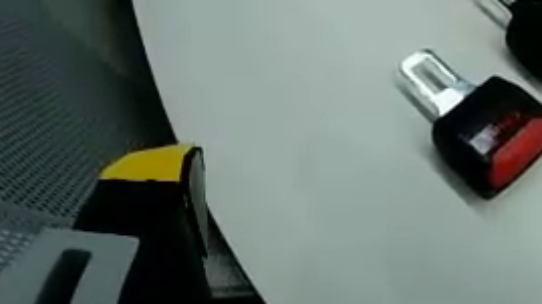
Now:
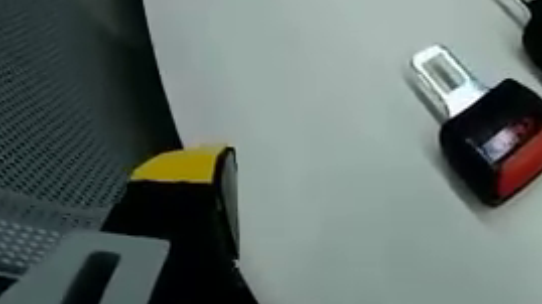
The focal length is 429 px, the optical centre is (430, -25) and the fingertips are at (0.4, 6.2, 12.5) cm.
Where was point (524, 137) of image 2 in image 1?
[513, 130]
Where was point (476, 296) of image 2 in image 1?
[478, 287]
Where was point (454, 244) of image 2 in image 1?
[451, 238]
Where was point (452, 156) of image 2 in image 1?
[445, 152]
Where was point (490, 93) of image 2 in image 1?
[477, 91]
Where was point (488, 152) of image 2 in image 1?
[479, 146]
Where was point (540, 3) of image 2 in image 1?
[520, 4]
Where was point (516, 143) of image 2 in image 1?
[506, 136]
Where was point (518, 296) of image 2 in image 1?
[520, 284]
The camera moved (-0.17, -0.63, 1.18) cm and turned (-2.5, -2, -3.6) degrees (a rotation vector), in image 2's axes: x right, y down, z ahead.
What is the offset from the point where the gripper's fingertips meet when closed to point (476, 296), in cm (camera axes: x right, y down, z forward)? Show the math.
Same point in image 1: (478, 287)
Lens distortion: too large to triangulate
Estimated depth ≈ 15.4 cm
Right of the camera ≈ 2.1 cm
Down from the camera ≈ 14.7 cm
Offset = (right, down, depth) - fingertips = (2.1, 14.7, 15.4) - (0.4, 6.2, 12.5) = (1.7, 8.5, 2.9) cm
Between the fingers? no
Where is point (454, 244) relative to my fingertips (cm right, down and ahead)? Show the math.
Same point in image 1: (451, 238)
Lens distortion: too large to triangulate
Estimated depth ≈ 17.2 cm
Right of the camera ≈ 1.1 cm
Down from the camera ≈ 12.6 cm
Offset = (right, down, depth) - fingertips = (1.1, 12.6, 17.2) - (0.4, 6.2, 12.5) = (0.7, 6.4, 4.7) cm
Between the fingers? no
